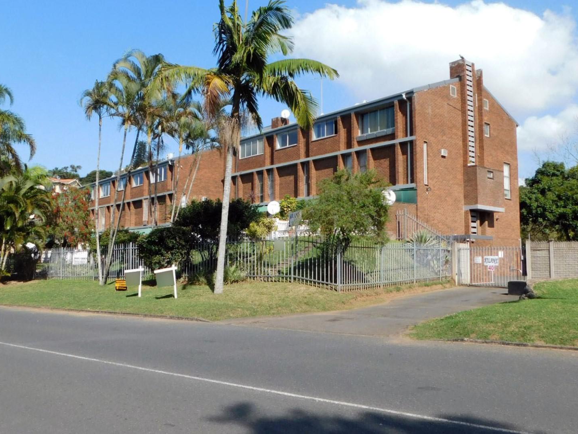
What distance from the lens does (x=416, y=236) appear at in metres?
25.7

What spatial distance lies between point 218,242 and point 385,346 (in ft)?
37.6

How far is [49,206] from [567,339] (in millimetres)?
27112

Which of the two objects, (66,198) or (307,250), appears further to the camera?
(66,198)

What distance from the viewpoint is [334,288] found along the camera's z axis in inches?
760

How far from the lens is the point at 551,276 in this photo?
25.3 meters

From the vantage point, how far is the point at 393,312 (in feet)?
53.7

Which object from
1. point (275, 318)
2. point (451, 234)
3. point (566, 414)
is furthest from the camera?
point (451, 234)

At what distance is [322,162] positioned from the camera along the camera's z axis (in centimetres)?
3748

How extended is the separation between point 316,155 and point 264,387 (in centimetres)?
3099

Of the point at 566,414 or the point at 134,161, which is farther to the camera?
the point at 134,161

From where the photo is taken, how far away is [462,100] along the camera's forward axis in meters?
35.9

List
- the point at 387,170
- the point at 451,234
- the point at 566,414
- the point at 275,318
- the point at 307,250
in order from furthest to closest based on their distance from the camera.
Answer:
the point at 387,170, the point at 451,234, the point at 307,250, the point at 275,318, the point at 566,414

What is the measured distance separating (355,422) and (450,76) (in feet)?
112

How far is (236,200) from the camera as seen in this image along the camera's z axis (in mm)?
23577

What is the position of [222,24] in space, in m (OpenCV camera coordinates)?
(-2.07, -6.01, 17.92)

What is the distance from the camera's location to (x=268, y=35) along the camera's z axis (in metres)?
17.6

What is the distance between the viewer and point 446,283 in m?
24.5

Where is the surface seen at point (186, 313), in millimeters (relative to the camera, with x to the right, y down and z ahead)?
(-2920, 2748, 16325)

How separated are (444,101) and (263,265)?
61.5 feet

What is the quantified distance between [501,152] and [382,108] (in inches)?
390

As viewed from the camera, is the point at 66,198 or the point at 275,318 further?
the point at 66,198

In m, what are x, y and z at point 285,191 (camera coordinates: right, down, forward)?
(-0.24, -1.75, 40.08)
